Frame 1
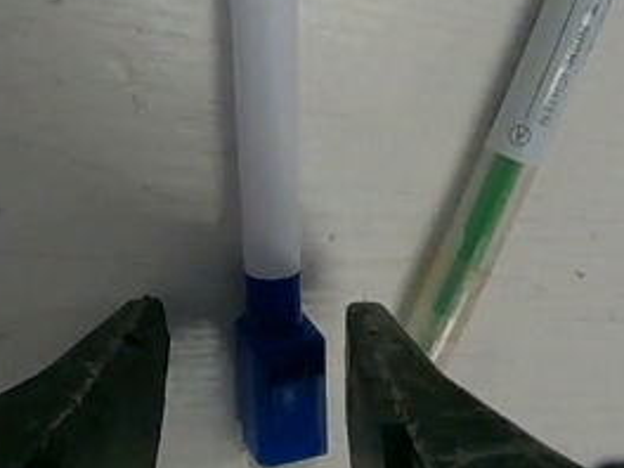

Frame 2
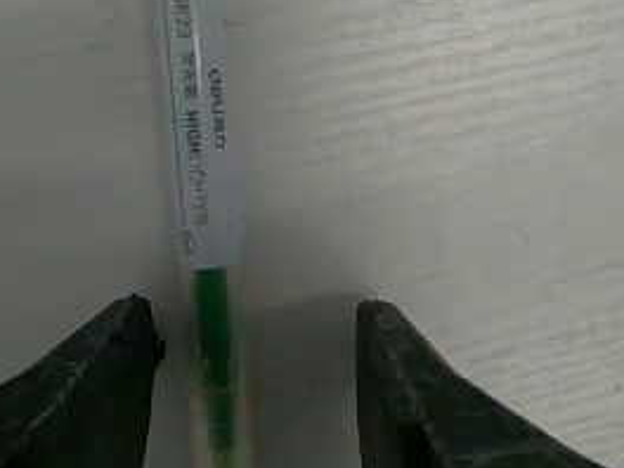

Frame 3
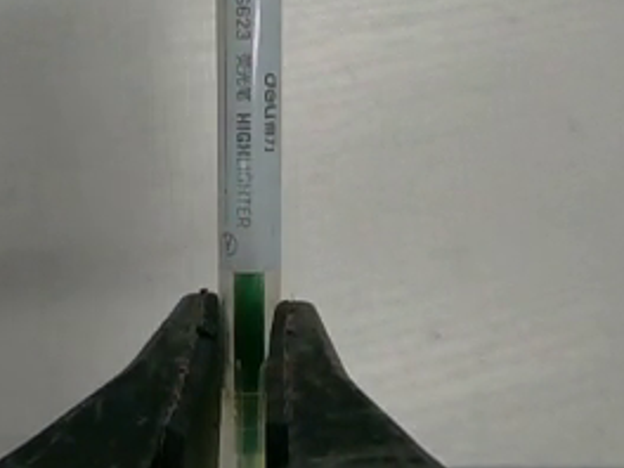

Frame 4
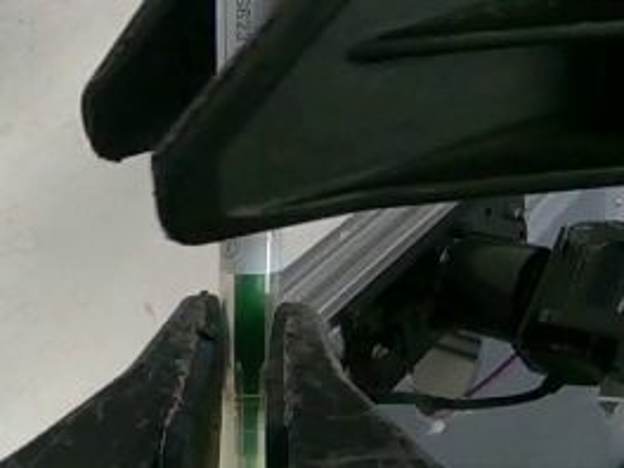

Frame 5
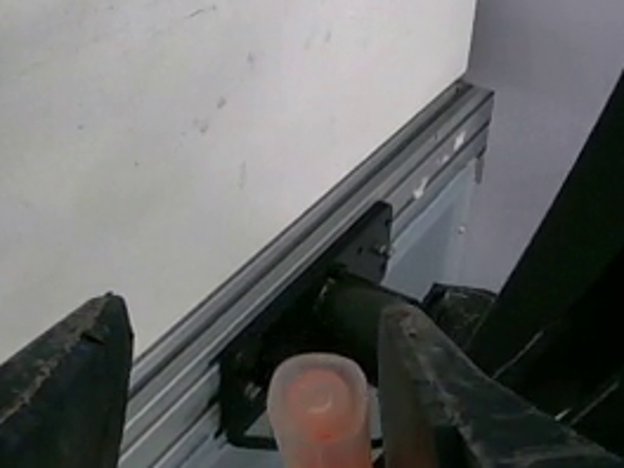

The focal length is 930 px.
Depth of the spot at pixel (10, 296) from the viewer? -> 34.9 centimetres
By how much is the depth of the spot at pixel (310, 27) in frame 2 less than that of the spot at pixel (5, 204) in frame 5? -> 18.4 centimetres
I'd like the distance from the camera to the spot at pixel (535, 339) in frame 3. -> 25.0 centimetres
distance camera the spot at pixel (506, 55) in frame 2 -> 15.0 centimetres
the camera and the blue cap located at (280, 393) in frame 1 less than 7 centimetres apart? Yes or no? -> no
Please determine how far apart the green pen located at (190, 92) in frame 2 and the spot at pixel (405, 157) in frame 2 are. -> 3.6 centimetres
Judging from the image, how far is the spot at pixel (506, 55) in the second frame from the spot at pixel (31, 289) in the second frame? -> 8.6 centimetres
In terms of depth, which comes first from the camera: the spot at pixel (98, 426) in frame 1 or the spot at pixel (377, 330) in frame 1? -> the spot at pixel (98, 426) in frame 1
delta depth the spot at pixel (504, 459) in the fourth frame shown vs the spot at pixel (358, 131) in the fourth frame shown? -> 59.9 centimetres
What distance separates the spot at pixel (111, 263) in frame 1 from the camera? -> 14.4 centimetres
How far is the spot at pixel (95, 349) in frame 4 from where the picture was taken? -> 38.5 centimetres
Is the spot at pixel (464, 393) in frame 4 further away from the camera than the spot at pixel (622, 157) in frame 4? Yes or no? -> yes
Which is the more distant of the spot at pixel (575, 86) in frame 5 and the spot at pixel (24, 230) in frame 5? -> the spot at pixel (575, 86) in frame 5
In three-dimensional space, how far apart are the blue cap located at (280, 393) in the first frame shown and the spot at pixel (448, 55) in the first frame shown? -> 6.1 centimetres
